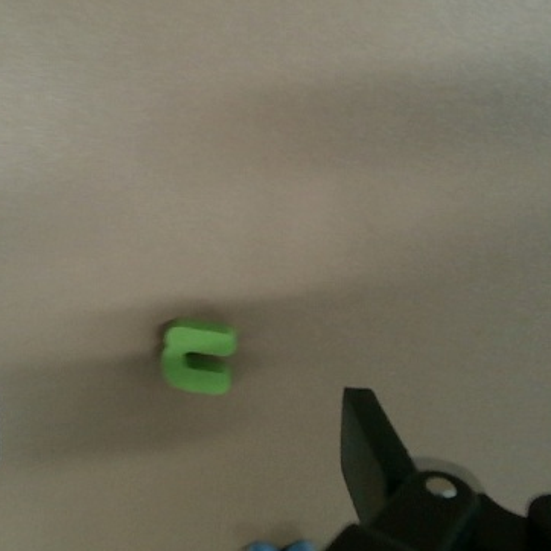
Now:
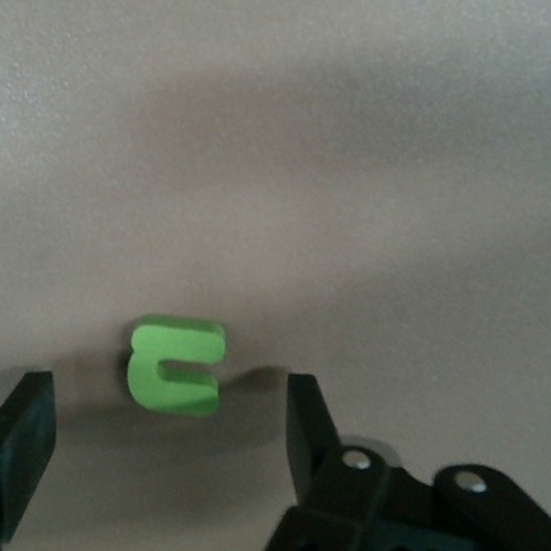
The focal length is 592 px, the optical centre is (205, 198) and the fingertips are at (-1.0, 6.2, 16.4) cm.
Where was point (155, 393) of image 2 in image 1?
[183, 375]
